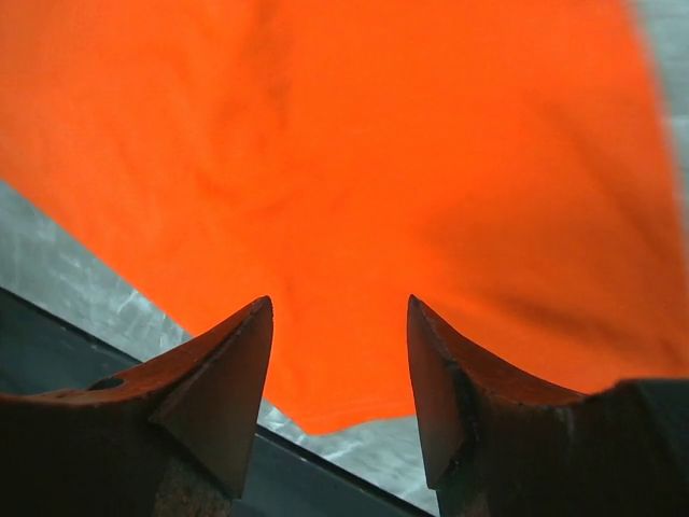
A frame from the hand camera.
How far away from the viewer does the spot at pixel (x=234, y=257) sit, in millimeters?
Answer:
approximately 256 mm
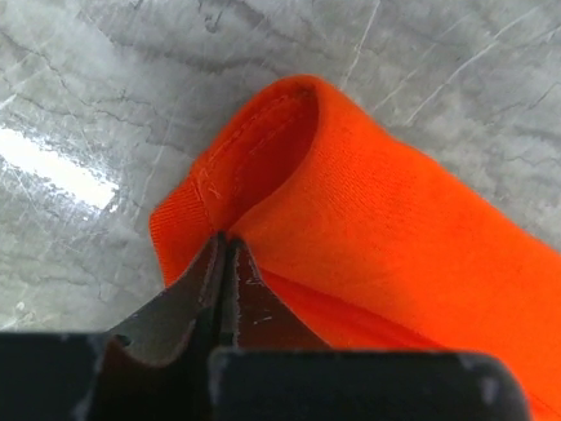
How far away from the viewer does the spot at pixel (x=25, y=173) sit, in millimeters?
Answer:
approximately 139 mm
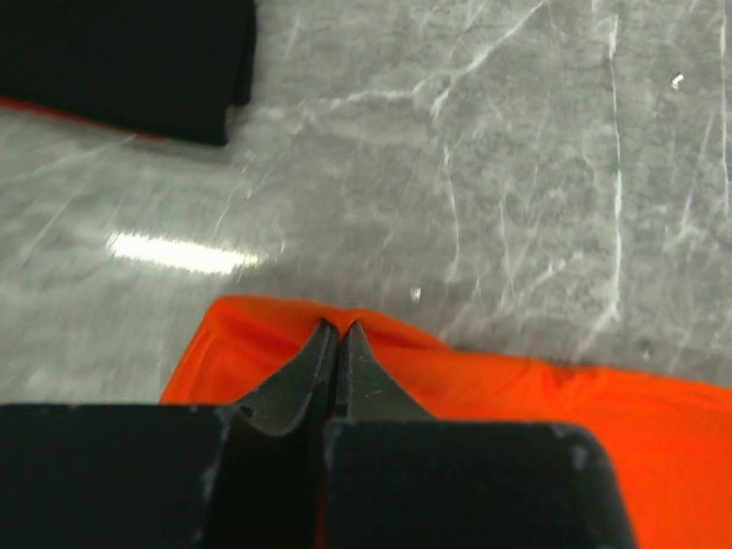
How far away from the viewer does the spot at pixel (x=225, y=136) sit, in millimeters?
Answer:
approximately 221 mm
